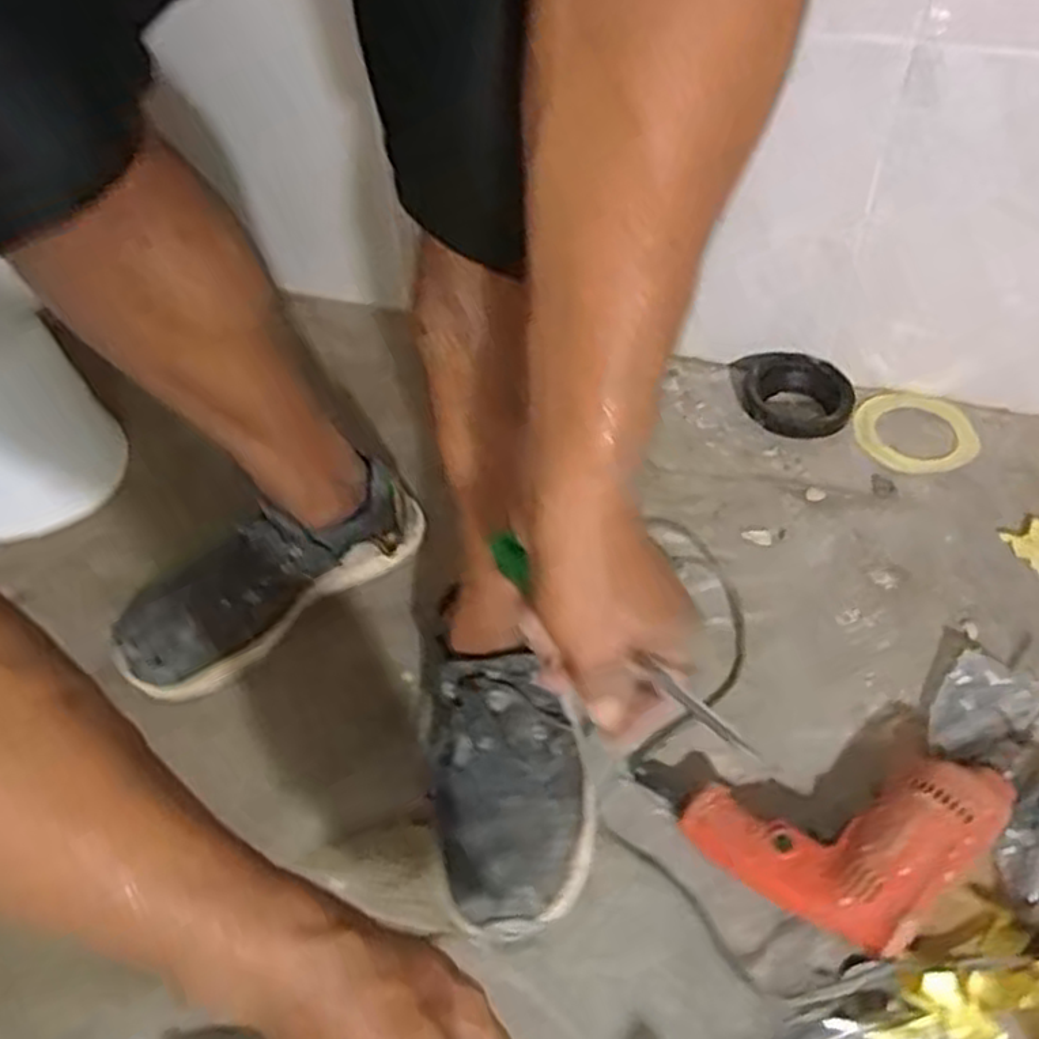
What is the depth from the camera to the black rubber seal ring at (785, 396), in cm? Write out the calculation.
Edges: (734, 391), (855, 392)
Real span across the line of sight ≈ 13.1 cm
Span in the image = √((855 - 734)² + (392 - 391)²) = 121 px
Focal length ≈ 910 px
Distance from the camera = focal length · real span / span in the image = 910 · 13.1 / 121 = 98.5 cm
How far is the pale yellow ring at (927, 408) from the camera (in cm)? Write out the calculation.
Edges: (853, 433), (979, 438)
Real span across the line of sight ≈ 13.3 cm
Span in the image = √((979 - 853)² + (438 - 433)²) = 126 px
Distance from the camera = focal length · real span / span in the image = 910 · 13.3 / 126 = 96.1 cm
